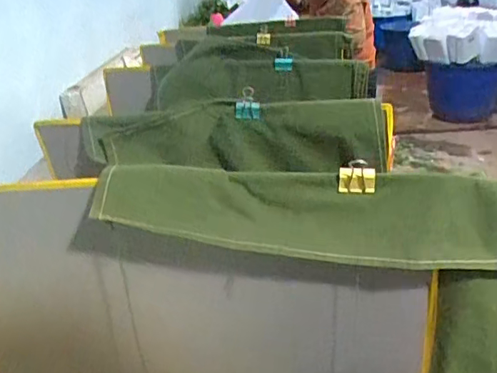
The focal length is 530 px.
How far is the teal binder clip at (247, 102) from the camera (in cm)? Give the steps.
Edge pixels: (247, 86), (247, 119)
True size: about 4.5 cm
Size in pixels = 119 - 86 = 33 px
Distance from the camera = focal length * true size / size in pixels = 530 * 4.5 / 33 = 72.3 cm
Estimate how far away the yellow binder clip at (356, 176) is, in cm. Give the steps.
Edge pixels: (338, 176), (376, 176)
True size: about 3.4 cm
Size in pixels = 376 - 338 = 38 px
Distance from the camera = focal length * true size / size in pixels = 530 * 3.4 / 38 = 47.4 cm
